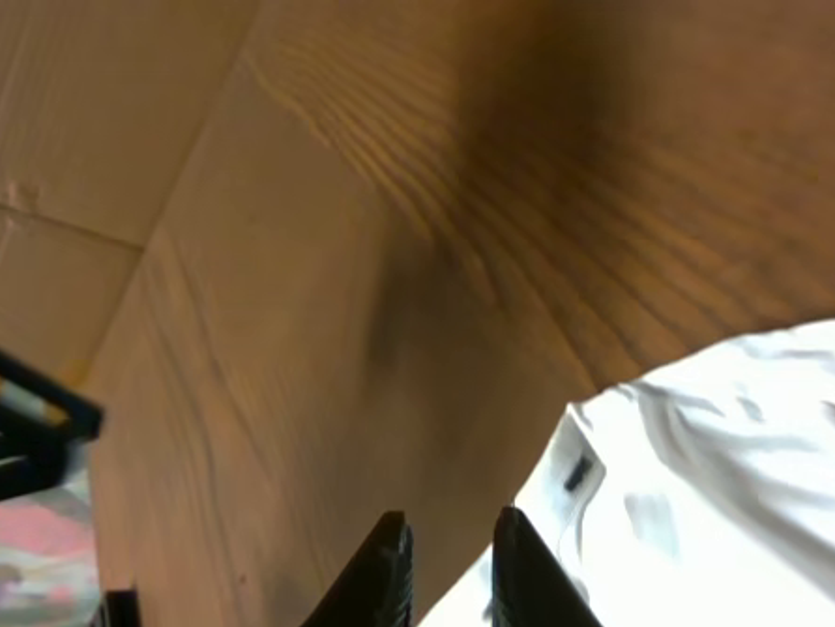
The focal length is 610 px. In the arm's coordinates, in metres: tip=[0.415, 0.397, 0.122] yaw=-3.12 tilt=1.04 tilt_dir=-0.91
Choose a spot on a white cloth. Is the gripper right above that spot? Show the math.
White cloth: pixel (802, 526)
Spot straight below the gripper: (738, 554)
Offset right in the image ≈ 0.015 m
Offset up in the image ≈ 0.008 m
Image right, in the arm's axes = (cos(yaw), sin(yaw)) = (cos(-3.12), sin(-3.12)) = (-1.000, -0.022)
Image up, in the arm's axes = (-sin(yaw), cos(yaw)) = (0.022, -1.000)
Move = offset right × image right + offset up × image up = 0.015 × (-1.000, -0.022) + 0.008 × (0.022, -1.000) = (-0.015, -0.008) m
Target = tip + move = (0.415, 0.397) + (-0.015, -0.008) = (0.400, 0.389) m
Distance to move = √((-0.015)² + (-0.008)²) = 0.017 m
Lined up (within 0.02 m)? 0.017 < 0.02, so yes
